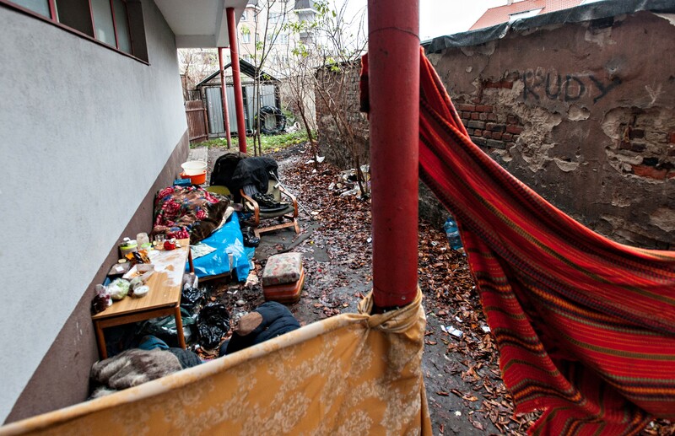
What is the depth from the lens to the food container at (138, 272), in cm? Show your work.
Edges: (124, 275), (152, 273)
Actual span parallel to the image plane ≈ 25.3 cm
Apparent span = √((152 − 124)² + (275 − 273)²) = 28 px
Focal length ≈ 380 px
Depth = focal length × actual span ÷ apparent span = 380 × 25.3 ÷ 28 = 343.4 cm
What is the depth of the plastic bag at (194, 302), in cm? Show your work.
Edges: (193, 287), (193, 313)
Actual span parallel to the image plane ≈ 26.9 cm
Apparent span = 313 − 287 = 26 px
Depth = focal length × actual span ÷ apparent span = 380 × 26.9 ÷ 26 = 393.2 cm
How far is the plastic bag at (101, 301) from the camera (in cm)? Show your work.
Edges: (102, 284), (93, 314)
Actual span parallel to the image plane ≈ 23.2 cm
Apparent span = √((102 − 93)² + (314 − 284)²) = 31 px
Depth = focal length × actual span ÷ apparent span = 380 × 23.2 ÷ 31 = 284.4 cm
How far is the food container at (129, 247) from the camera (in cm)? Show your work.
Edges: (125, 237), (125, 257)
Actual span parallel to the image plane ≈ 18.7 cm
Apparent span = 257 − 237 = 20 px
Depth = focal length × actual span ÷ apparent span = 380 × 18.7 ÷ 20 = 355.3 cm
